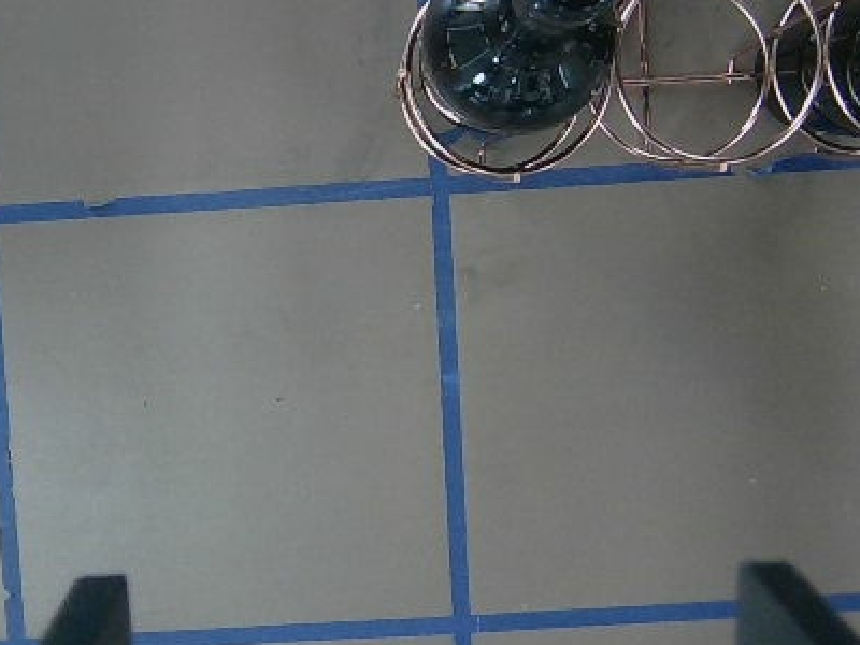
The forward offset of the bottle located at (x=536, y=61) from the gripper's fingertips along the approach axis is seven inches.
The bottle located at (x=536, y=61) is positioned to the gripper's right.
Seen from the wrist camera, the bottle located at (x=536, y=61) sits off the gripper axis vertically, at four inches up.
